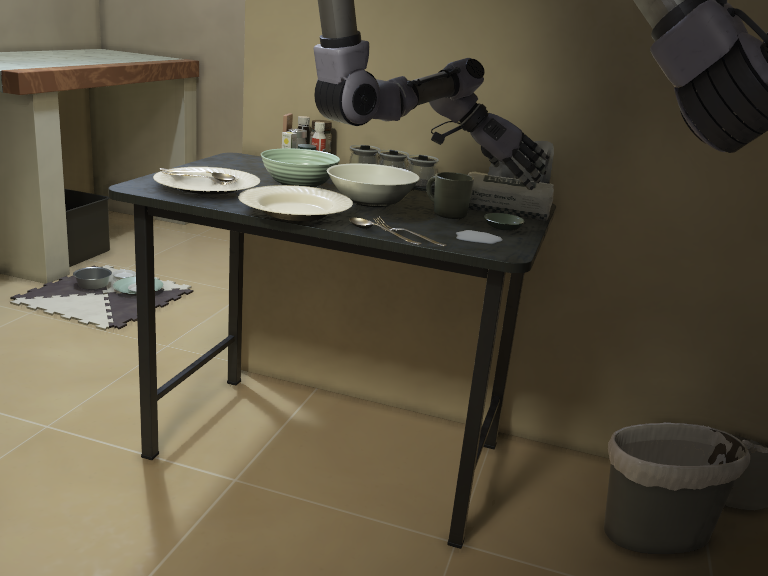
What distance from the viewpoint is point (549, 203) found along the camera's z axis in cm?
178.6

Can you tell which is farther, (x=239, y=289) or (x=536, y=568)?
(x=239, y=289)

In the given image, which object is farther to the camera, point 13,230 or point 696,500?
point 13,230

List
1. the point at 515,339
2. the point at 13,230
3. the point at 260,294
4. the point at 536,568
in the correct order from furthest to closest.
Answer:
the point at 13,230
the point at 260,294
the point at 515,339
the point at 536,568

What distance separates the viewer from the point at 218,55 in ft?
12.39

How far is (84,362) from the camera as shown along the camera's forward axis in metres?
2.48

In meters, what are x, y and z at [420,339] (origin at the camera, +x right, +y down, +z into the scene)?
(0.113, 0.159, 2.276)

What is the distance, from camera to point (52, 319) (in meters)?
2.77

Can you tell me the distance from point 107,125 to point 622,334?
304.8 centimetres

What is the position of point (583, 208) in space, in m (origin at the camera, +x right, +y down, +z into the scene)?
(0.542, -0.216, 1.999)

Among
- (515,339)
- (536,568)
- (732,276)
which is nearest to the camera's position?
(536,568)

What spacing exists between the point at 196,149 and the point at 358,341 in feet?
6.89

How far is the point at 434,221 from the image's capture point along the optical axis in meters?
1.70

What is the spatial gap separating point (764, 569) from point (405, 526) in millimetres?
885

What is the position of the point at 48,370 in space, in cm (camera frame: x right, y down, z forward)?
(-109.6, 27.0, 240.6)

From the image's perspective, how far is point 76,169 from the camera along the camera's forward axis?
156.11 inches

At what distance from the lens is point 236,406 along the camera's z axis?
2.30m

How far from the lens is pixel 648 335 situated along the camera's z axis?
205.4cm

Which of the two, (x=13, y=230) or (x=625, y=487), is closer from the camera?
(x=625, y=487)

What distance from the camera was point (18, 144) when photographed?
2896 mm

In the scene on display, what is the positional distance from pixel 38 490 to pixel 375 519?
84.6 centimetres

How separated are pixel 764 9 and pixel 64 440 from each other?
2.11 metres

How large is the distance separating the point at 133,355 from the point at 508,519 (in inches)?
55.40
